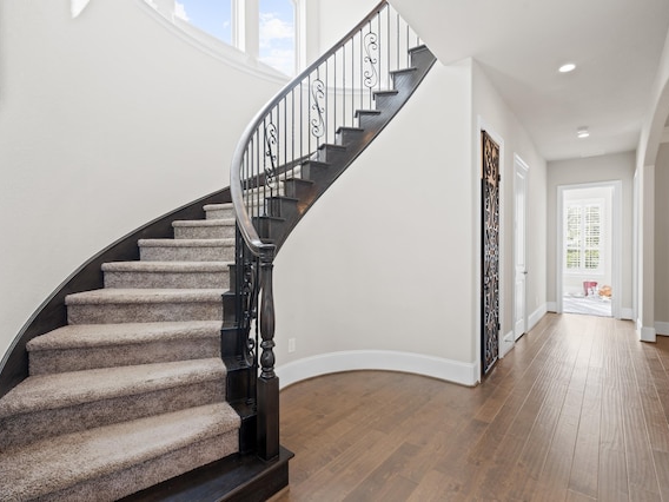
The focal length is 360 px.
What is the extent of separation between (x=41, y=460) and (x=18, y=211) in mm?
1252

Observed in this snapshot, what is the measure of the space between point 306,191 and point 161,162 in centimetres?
145

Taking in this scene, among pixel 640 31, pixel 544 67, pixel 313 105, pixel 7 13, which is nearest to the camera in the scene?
pixel 7 13

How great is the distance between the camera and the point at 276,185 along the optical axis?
3.62 m

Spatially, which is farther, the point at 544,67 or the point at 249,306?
the point at 544,67

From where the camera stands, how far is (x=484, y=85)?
3.38m

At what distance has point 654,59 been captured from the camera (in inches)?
120

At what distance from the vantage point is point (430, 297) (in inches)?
131

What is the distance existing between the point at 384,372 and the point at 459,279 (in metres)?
1.15

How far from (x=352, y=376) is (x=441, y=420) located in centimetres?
103

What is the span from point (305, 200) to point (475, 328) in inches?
74.1

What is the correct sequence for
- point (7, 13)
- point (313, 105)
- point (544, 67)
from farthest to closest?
point (313, 105), point (544, 67), point (7, 13)

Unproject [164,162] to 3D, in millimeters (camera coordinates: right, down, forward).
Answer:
(-1631, -855, 3485)

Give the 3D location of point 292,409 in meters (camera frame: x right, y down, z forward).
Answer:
(-0.31, 1.19, 2.70)

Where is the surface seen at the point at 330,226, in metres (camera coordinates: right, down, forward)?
(-0.04, -0.23, 3.39)

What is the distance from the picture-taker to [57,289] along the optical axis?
236 cm

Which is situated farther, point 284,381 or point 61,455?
point 284,381

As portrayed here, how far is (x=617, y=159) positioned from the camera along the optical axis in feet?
19.4

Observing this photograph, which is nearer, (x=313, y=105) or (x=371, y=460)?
(x=371, y=460)

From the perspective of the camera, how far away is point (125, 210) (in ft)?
10.2

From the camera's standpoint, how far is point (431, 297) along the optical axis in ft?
10.9

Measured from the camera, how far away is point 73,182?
2561 millimetres

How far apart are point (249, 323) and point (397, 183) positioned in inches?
80.3
